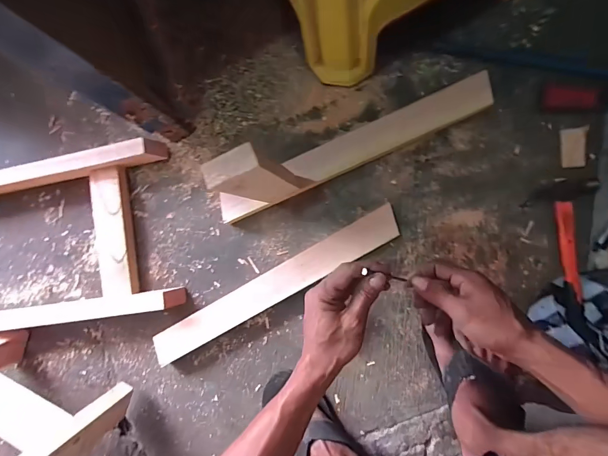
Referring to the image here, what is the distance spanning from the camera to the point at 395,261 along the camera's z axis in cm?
56.6

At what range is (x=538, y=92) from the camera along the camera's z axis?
20.88 inches

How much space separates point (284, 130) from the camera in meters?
0.609

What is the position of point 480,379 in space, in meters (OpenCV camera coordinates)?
(0.261, 0.224, 0.508)

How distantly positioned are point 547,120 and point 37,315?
0.937 meters

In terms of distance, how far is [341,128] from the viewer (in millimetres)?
593

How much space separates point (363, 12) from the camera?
444 millimetres

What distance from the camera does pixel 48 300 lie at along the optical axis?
0.669m

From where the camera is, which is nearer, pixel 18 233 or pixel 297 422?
pixel 297 422

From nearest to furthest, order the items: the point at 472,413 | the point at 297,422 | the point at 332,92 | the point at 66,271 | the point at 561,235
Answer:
the point at 297,422 → the point at 472,413 → the point at 561,235 → the point at 332,92 → the point at 66,271

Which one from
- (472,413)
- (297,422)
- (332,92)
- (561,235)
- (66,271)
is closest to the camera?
(297,422)

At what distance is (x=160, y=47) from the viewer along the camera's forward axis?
2.115ft

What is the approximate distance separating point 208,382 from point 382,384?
0.996 feet

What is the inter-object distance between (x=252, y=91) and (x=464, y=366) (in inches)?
22.42

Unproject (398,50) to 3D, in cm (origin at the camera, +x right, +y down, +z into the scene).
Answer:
(15.6, -29.5, 56.9)

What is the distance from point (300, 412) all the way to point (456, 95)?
49.8 centimetres

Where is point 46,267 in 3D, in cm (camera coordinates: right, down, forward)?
(-50.4, 7.7, 67.3)

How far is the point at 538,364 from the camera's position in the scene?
33.9cm

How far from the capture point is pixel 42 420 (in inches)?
20.34

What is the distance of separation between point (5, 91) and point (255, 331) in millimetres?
768

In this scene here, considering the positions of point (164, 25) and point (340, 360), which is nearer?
point (340, 360)

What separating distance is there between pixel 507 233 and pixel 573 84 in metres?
0.241
